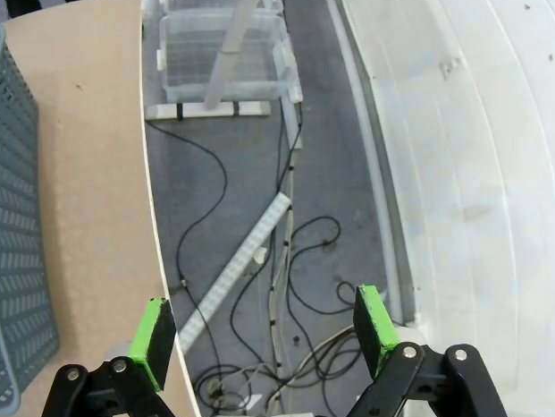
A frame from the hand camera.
**The grey basket at 12,217 — depth? I need it in millimetres.**
198

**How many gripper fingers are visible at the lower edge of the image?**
Two gripper fingers

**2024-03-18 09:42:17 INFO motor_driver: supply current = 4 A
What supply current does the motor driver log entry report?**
The log entry reports a supply current of 4 A.

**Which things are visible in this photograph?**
The photograph shows a plastic basket, a clear plastic container, tangled cables, power strips, a tan surface, a pale curved panel and gripper fingers.

**What is the distance between the camera and pixel 260,164? I need it in millimetres.**
1289

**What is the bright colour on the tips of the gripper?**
Bright green

